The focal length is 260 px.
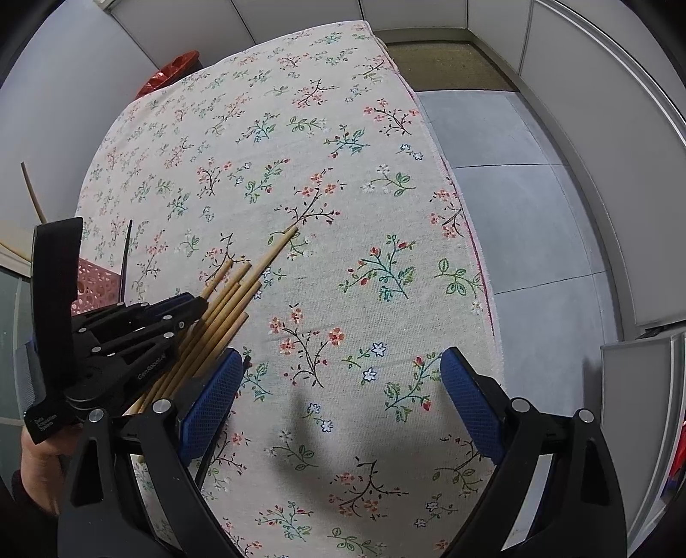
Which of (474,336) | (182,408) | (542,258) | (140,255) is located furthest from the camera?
(542,258)

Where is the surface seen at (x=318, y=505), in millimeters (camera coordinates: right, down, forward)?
(-18, 165, 141)

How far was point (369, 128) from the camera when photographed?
21.4 centimetres

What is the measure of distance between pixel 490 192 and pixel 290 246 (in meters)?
0.50

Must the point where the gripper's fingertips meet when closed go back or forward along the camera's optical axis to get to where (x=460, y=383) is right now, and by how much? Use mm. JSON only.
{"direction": "back", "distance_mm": 33}

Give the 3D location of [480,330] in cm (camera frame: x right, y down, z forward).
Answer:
(8.8, 3.2, 15.1)

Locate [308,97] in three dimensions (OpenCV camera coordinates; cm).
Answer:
(-3.9, -20.8, 24.7)

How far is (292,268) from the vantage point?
7.64 inches

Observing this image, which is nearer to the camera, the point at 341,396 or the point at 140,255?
the point at 341,396

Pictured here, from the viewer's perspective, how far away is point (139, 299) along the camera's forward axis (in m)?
0.23

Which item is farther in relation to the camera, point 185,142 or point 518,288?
point 518,288

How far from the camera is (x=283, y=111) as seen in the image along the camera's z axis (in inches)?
9.77

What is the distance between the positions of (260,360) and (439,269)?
0.14 m

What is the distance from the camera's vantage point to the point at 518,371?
405mm

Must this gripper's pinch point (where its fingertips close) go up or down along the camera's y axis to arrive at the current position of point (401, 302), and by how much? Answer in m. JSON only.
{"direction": "up", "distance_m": 0.022}

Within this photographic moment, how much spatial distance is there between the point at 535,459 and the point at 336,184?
212 mm

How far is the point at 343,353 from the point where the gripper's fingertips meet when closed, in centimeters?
4.2

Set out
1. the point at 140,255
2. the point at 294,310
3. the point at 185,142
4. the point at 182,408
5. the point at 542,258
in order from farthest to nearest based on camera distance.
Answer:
the point at 542,258 → the point at 185,142 → the point at 140,255 → the point at 294,310 → the point at 182,408

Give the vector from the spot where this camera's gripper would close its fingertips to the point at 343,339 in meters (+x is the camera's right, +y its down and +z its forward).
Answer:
(-0.001, 0.002, 0.043)

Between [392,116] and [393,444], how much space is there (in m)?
0.27

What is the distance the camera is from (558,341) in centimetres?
39.2

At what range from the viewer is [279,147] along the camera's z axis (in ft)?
0.77

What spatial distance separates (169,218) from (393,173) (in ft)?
0.81

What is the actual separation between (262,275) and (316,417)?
113 millimetres

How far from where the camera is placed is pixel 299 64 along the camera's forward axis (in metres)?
0.27

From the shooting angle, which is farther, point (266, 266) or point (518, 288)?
point (518, 288)

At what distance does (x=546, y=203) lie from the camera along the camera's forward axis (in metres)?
0.46
